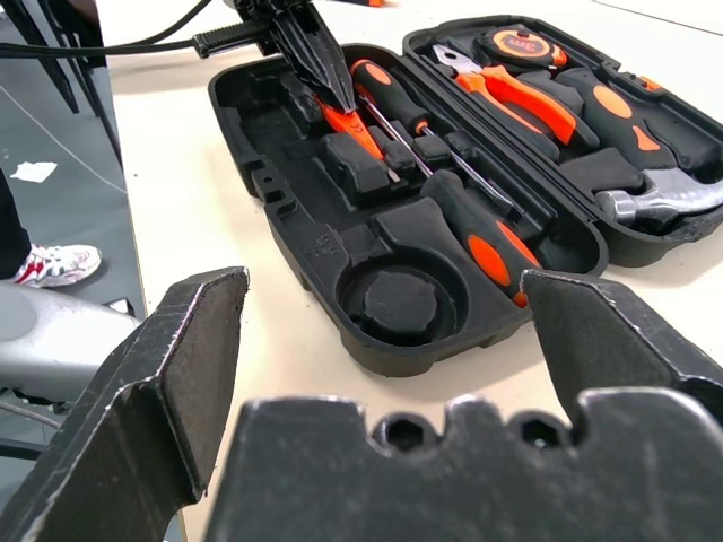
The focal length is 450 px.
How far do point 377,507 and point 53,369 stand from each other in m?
0.405

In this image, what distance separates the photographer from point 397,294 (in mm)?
201

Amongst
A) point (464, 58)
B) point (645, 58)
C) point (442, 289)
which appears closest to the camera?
point (442, 289)

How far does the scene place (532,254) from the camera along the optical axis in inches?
8.35

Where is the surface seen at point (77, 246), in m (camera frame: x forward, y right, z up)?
(1.109, -0.707, 0.058)

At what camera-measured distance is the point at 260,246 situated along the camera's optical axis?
234mm

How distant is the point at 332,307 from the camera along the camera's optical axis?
185mm

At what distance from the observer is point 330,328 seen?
0.670 feet

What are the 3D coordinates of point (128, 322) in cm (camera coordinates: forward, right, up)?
(40.6, -21.1, -4.8)

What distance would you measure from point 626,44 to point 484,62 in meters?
0.191

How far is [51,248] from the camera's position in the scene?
1091 mm

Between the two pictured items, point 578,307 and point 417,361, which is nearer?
point 578,307

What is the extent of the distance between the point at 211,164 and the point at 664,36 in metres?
0.455

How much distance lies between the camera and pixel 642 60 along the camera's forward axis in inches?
15.75

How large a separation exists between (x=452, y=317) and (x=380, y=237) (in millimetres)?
54

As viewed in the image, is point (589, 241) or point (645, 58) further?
point (645, 58)

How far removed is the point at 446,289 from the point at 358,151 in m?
0.101

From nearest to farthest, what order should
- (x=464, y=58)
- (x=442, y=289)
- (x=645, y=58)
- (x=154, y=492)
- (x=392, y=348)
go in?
(x=154, y=492), (x=392, y=348), (x=442, y=289), (x=464, y=58), (x=645, y=58)

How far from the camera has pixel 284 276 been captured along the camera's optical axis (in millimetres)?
223

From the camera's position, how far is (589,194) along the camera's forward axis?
23.5 centimetres

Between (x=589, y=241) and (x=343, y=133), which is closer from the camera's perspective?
(x=589, y=241)

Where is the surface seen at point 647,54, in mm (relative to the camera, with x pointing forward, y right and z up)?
(407, 269, 199)

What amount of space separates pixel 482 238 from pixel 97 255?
3.746 feet
